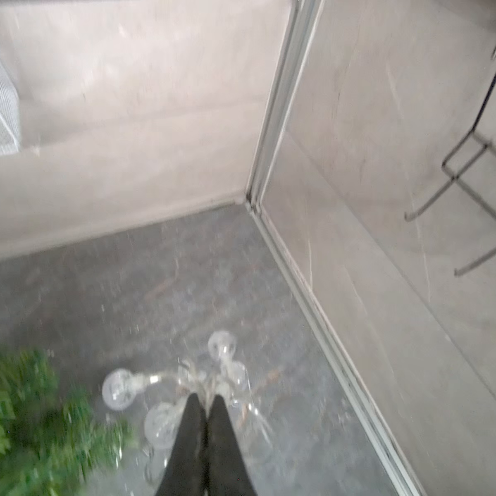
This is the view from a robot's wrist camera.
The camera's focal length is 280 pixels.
Operator: What would you say the width of the bulb @ (119,393) is?
Robot: ~5.1 centimeters
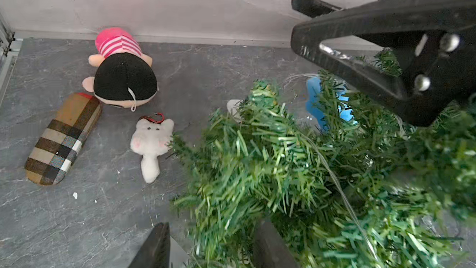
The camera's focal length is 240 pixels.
Operator: What would you say the width of the plush toy @ (122,84) is?
Robot: ~14.6 centimeters
